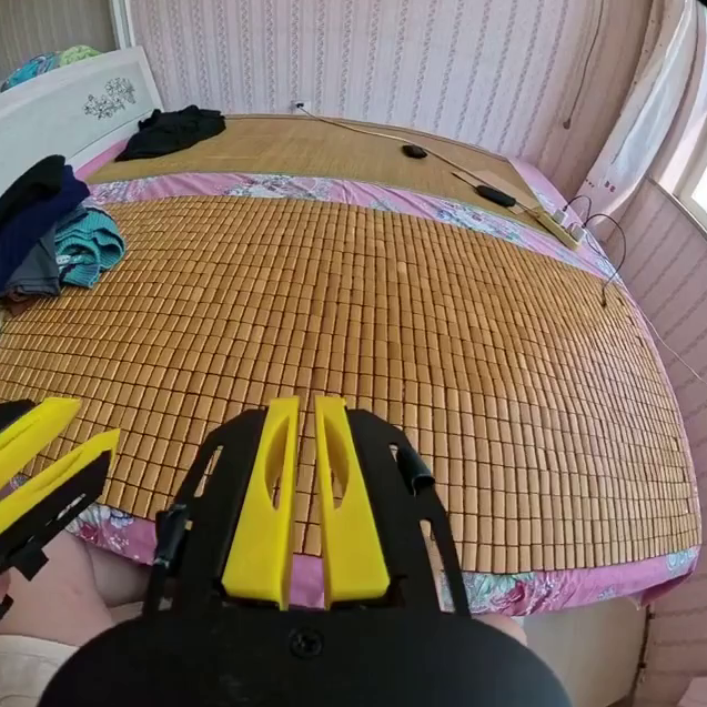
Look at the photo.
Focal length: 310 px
Compute the norm of the vector from pixel (34,355) to pixel (511,549).
[1] 18 inches
[2] 36 inches
Answer:
[2] 36 inches
Compute the norm of the vector from pixel (544,349) to pixel (390,141).
[1] 81 inches
[2] 47 inches
Answer:
[2] 47 inches
Compute the norm of the vector from pixel (301,320) to pixel (233,169).
[1] 267 inches
[2] 30 inches
[3] 62 inches
[4] 129 inches
Answer:
[2] 30 inches
How far does pixel (511,549) lie from the point of view of this shot?
[1] 29 inches
[2] 14 inches
Answer:
[2] 14 inches
What is the distance between the camera and pixel (34,355)?
[1] 16 inches
[2] 8 inches
[3] 32 inches
[4] 64 inches
Answer:
[1] 16 inches
In terms of distance from the camera, by what margin does pixel (390,141) exceed pixel (108,174)?
[1] 8 inches
[2] 25 inches
[3] 14 inches
[4] 5 inches
Answer:
[3] 14 inches
Where along the depth axis is pixel (544,349), counting from the camera?
[1] 9 inches
[2] 15 inches
[3] 24 inches
Answer:
[3] 24 inches
